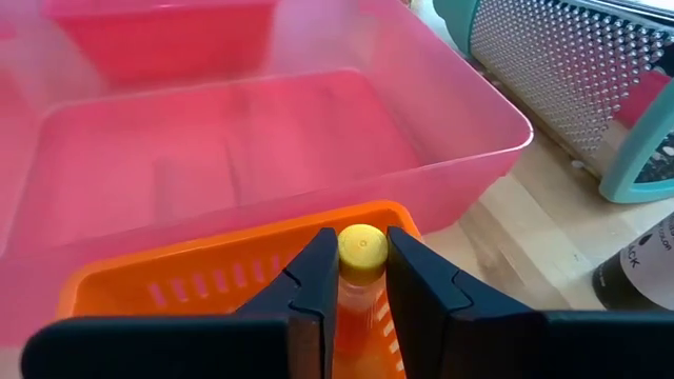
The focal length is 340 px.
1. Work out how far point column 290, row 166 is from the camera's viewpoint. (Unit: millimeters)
Maybe 215 mm.
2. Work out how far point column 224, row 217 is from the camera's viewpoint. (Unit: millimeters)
Maybe 113 mm.
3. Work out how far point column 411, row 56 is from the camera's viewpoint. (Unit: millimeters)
Maybe 225 mm.
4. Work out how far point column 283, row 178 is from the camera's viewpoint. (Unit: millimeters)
Maybe 209 mm.
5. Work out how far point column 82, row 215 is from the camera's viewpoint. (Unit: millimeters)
Maybe 182 mm.
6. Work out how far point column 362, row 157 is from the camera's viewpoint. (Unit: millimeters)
Maybe 225 mm.
